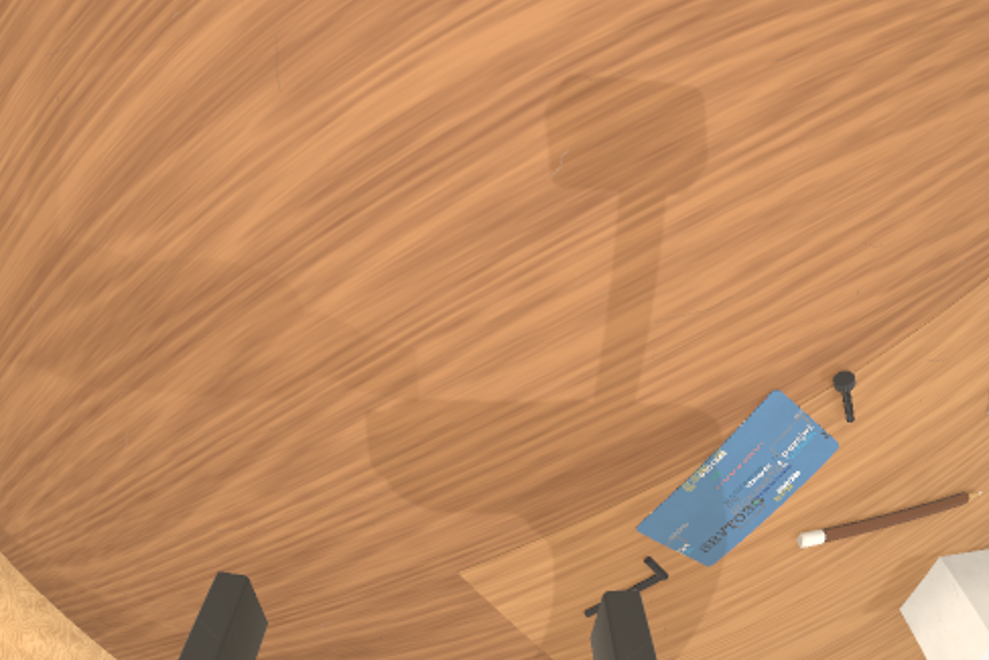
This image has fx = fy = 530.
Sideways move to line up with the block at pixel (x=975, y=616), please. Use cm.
right by 30.9 cm
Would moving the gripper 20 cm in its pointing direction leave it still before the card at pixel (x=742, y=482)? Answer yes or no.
no
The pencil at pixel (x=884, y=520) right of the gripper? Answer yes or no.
yes
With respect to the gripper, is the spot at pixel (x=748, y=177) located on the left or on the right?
right
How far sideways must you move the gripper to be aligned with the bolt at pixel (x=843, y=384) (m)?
right by 0.154 m
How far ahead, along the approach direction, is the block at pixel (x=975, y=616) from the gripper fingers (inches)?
1.1 in
